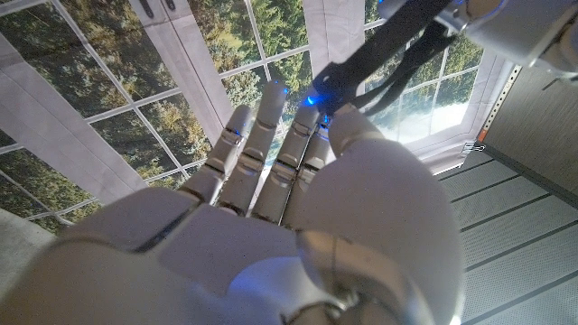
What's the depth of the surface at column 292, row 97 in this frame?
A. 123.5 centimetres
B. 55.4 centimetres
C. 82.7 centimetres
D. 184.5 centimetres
B
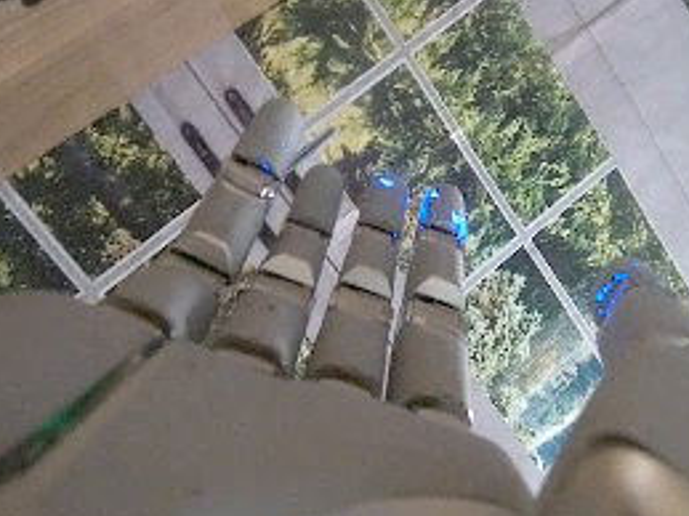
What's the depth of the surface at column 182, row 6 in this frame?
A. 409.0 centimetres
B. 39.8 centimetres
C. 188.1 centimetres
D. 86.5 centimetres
B
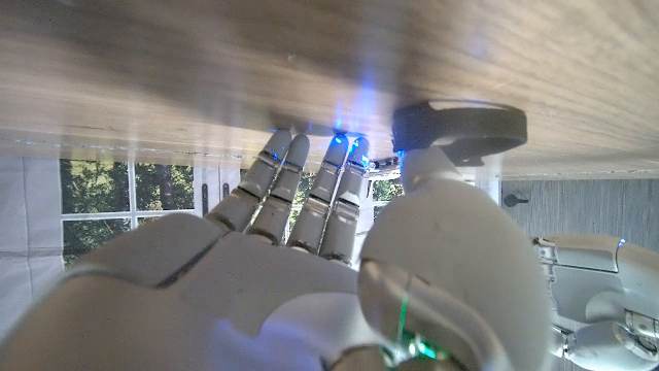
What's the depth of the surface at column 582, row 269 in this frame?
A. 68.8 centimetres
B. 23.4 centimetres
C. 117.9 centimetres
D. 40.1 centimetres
B
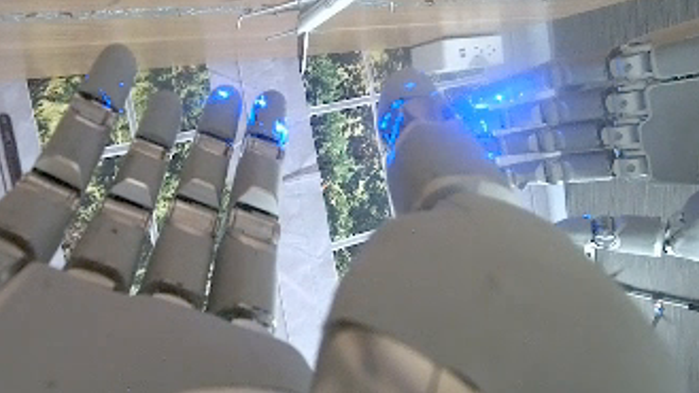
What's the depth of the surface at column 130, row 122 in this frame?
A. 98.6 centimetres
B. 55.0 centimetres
B
